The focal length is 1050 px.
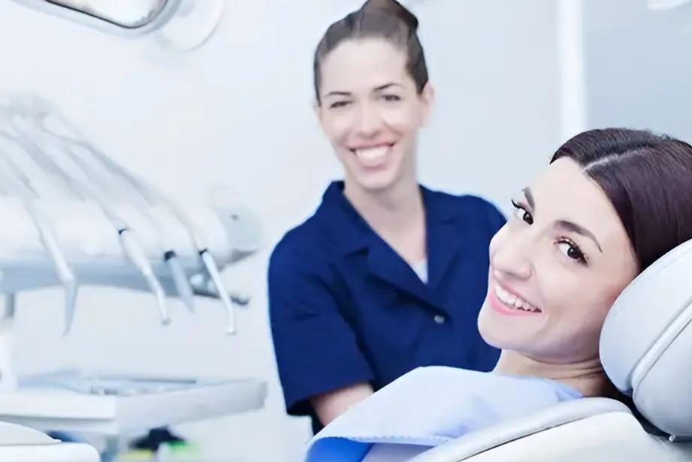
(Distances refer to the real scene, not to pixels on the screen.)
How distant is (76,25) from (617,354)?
103 cm

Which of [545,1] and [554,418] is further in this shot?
[545,1]

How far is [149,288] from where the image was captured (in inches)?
61.9

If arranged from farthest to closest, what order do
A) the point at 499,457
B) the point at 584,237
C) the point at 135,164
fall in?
the point at 135,164 → the point at 584,237 → the point at 499,457

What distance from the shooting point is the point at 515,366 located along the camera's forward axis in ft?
3.39

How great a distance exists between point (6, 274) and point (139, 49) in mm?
394

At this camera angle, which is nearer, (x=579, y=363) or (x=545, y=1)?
(x=579, y=363)

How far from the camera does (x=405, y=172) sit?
5.53 ft

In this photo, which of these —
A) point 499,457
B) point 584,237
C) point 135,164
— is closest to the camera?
point 499,457

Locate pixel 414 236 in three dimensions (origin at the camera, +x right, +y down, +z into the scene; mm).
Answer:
(109, 8, 1669)

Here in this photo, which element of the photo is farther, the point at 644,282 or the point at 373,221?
the point at 373,221

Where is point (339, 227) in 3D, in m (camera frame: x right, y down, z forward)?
(-0.01, -0.01, 1.63)

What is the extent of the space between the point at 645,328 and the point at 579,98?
921 mm

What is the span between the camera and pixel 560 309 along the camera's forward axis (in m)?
0.95

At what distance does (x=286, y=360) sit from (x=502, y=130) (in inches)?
20.8

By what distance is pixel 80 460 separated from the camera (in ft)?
3.78

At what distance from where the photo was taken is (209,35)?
165 cm

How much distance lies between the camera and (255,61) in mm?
1683

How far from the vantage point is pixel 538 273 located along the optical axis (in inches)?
38.0

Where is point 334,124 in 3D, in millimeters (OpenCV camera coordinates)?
(-18, -169, 1665)

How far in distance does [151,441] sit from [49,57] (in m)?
0.58

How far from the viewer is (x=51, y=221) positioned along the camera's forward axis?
59.5 inches

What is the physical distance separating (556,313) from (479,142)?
82cm
